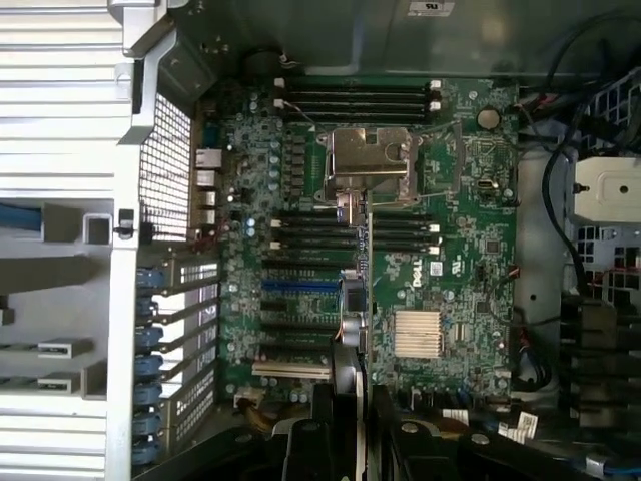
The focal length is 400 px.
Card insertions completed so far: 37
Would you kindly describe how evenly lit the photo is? The lighting is uneven, with the left side very bright and the rest of the view dimmer.
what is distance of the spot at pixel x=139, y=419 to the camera Depth: 26.2 cm.
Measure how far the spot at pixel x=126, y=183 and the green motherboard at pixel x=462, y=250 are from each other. Roughly 29.4 cm.
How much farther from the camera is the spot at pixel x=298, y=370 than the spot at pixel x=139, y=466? 11.7 cm behind.
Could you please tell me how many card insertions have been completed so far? So far, 37 card insertions have been completed.
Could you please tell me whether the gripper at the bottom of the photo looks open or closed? Closed, or nearly so
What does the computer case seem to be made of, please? Mostly metal
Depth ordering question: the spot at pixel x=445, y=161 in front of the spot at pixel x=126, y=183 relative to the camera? No.
